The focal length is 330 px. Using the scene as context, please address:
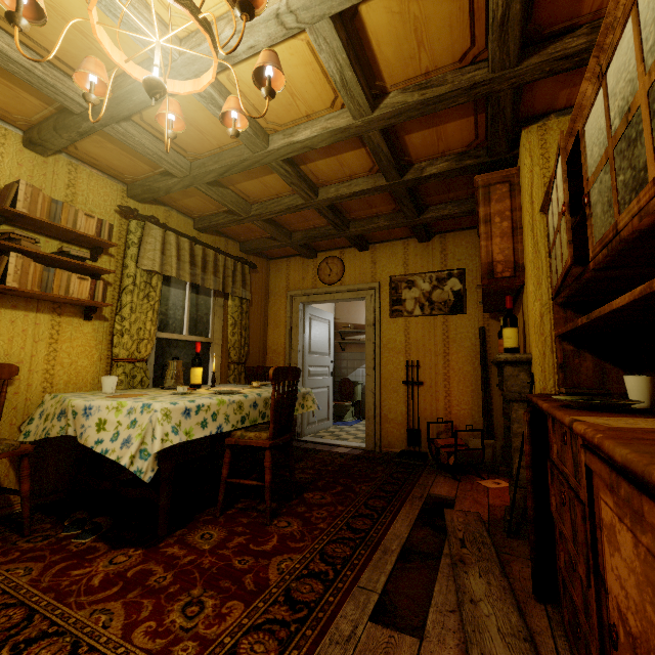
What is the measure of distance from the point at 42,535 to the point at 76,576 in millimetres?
658

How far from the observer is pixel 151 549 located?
1971 millimetres

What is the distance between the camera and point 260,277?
17.3ft

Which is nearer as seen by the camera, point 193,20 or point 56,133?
point 193,20

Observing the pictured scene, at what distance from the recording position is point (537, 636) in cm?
138

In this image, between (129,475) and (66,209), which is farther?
(129,475)

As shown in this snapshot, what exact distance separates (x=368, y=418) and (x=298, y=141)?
11.2ft

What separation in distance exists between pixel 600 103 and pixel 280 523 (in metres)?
2.79

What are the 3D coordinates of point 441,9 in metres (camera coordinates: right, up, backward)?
(0.58, 1.62, -1.67)

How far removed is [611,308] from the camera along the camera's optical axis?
1.15m

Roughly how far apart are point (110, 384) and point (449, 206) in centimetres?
370

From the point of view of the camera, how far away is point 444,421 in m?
3.88

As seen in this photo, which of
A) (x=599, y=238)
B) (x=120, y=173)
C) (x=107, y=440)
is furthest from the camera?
(x=120, y=173)

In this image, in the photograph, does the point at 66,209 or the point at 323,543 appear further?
the point at 66,209

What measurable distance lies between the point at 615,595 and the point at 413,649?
876mm

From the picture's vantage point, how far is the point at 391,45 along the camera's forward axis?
1.86 metres

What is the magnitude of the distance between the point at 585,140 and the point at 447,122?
4.34 ft

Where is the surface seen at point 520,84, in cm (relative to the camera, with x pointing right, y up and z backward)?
(115, 145, -195)

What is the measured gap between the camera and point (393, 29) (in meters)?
1.77

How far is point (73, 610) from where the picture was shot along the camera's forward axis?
1.47 m

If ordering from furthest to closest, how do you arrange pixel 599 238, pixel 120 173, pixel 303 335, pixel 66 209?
pixel 303 335 > pixel 120 173 > pixel 66 209 > pixel 599 238

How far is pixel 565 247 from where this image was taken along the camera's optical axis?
4.99ft

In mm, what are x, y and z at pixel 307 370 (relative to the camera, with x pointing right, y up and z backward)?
(-321, -699, -5266)
